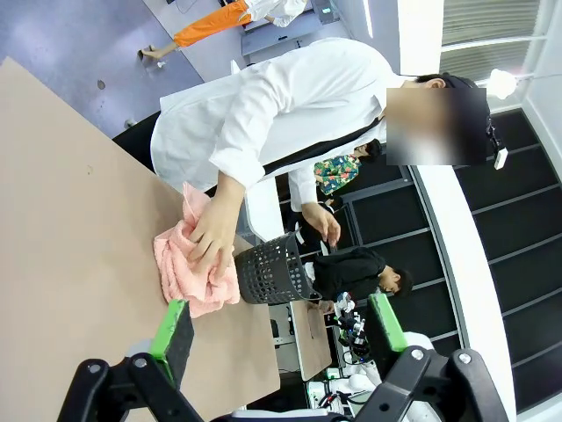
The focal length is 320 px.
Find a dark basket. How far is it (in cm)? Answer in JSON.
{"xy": [272, 276], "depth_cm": 98.8}
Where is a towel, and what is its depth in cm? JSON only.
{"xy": [207, 292], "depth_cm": 72.6}
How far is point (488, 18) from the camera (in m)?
2.744
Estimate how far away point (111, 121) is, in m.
1.862
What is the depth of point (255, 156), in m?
0.670
